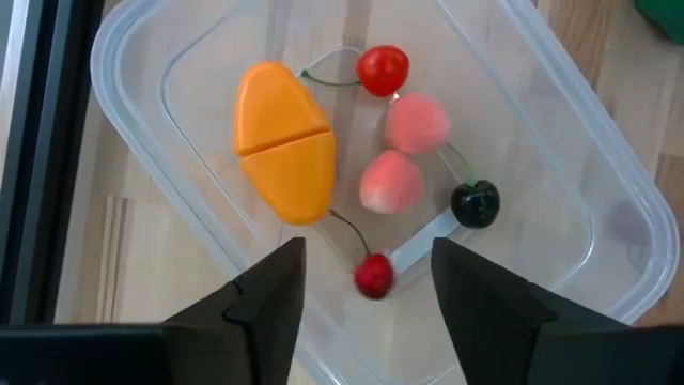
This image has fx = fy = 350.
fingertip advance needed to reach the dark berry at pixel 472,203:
6.4 centimetres
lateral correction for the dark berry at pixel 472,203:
5.4 centimetres to the right
